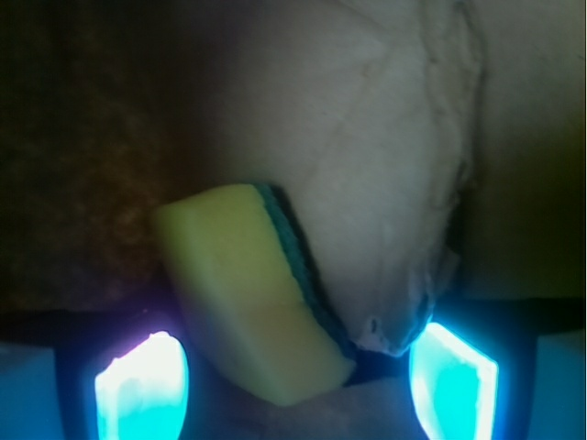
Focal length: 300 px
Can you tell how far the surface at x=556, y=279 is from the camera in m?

0.066 metres

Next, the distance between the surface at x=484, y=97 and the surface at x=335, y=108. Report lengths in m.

0.035 metres

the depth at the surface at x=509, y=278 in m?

0.072 metres

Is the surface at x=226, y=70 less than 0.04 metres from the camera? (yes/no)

No

